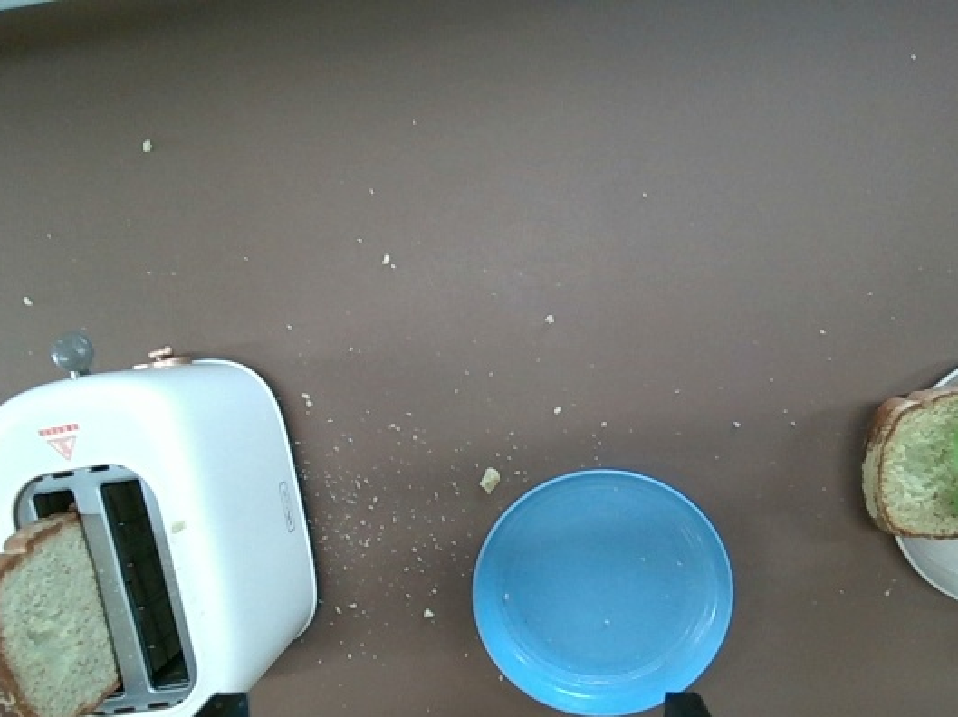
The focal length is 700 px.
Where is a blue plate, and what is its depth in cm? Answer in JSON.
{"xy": [603, 571], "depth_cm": 55.0}
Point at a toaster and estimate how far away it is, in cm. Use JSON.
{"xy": [169, 453], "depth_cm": 39.4}
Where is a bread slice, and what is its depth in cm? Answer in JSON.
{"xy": [33, 623], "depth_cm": 36.1}
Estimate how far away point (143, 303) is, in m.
0.542
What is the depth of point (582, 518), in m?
0.542
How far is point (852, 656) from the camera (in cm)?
55.5
